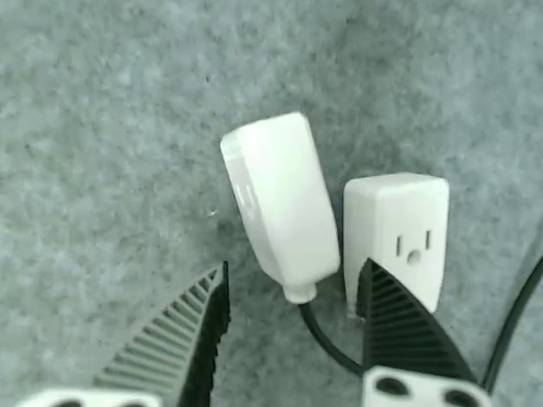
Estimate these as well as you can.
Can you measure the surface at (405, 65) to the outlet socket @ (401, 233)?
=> Approximately 6.6 centimeters.
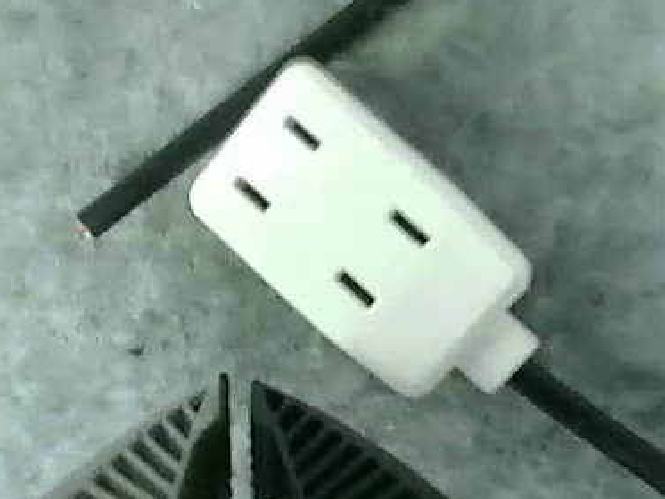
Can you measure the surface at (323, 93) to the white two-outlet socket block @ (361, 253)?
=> Approximately 2.5 centimeters.
